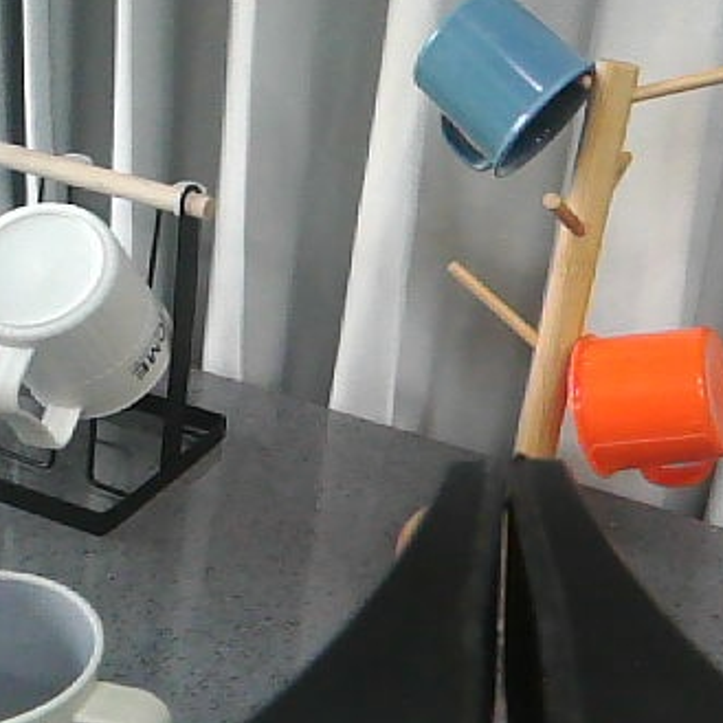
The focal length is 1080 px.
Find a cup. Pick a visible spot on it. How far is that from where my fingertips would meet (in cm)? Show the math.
Where the fingertips would meet: pixel (527, 574), depth ~ 11.7 cm
Cup: pixel (504, 82), depth ~ 51.8 cm
Forward = object depth - fingertip depth = 51.8 - 11.7 = 40.1 cm
Right of the fingertips ~ -0.1 cm
Down from the fingertips ~ -12.5 cm
Distance = sqrt(forward**2 + right**2 + down**2) = sqrt(40.1**2 + (-0.1)**2 + (-12.5)**2) = 42.0 cm
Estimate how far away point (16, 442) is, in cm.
64.0
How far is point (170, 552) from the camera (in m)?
0.579
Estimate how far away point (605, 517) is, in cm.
68.6
